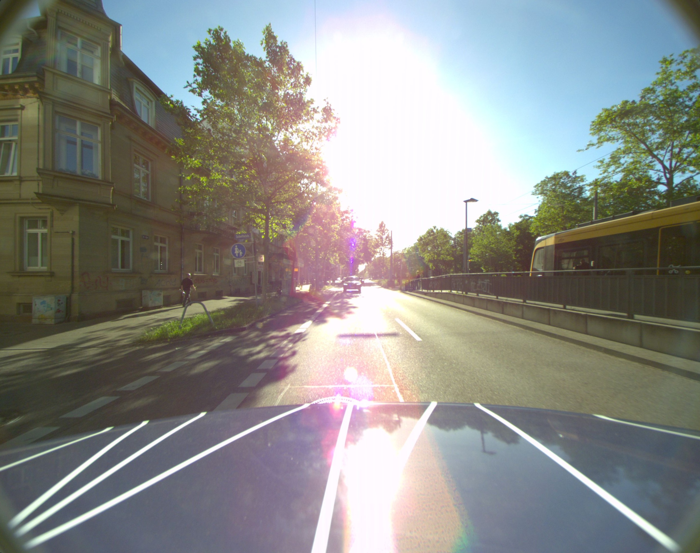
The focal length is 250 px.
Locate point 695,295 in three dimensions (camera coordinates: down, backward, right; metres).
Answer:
(0.25, -3.75, 5.25)

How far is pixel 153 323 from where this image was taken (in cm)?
927

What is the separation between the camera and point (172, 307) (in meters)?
13.0

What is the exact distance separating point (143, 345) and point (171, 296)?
8.07 m

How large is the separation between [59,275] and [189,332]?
242 inches

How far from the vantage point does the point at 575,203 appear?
30111mm

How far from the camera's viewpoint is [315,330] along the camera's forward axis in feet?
26.0

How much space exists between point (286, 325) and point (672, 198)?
107 feet

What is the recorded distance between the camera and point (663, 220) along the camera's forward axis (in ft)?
23.3

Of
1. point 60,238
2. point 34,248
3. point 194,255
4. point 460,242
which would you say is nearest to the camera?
point 60,238

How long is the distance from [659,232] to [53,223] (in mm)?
19601

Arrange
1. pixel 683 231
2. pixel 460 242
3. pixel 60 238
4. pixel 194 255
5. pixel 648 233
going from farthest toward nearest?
pixel 460 242, pixel 194 255, pixel 60 238, pixel 648 233, pixel 683 231

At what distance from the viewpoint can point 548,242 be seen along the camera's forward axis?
1124cm

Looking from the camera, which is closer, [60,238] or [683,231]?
[683,231]

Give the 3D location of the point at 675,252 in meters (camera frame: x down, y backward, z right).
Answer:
(-0.74, -6.85, 9.02)

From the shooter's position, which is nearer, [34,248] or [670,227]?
[670,227]

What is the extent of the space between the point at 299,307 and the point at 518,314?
10493 mm

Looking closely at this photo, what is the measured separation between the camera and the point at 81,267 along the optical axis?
350 inches

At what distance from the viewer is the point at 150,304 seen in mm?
11250

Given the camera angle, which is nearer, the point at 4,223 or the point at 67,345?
the point at 67,345

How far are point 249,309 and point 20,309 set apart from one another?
7.66m

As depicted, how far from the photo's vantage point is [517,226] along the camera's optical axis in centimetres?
5471

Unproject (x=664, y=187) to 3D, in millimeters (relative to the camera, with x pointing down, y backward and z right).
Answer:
(-8150, -21846, 27801)
